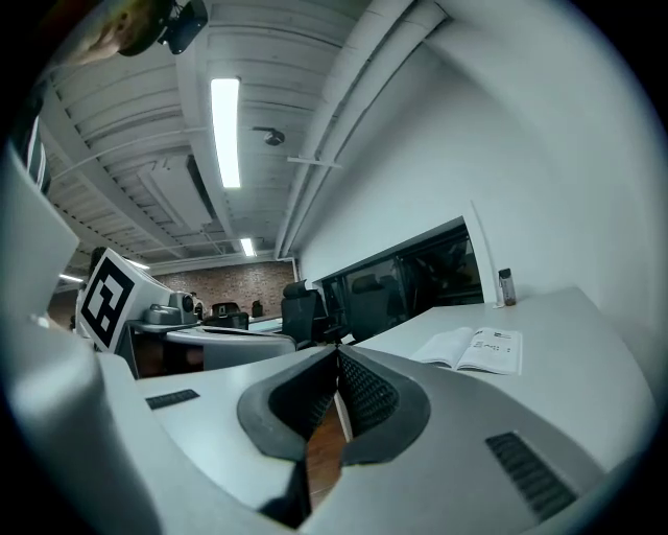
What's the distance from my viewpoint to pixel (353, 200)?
1.99m

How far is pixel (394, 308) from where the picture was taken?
1.98m

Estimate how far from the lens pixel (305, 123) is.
1.46m

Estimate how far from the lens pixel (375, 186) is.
1.61m

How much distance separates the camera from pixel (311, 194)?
2.04m

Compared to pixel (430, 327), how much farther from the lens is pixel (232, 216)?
2.02m

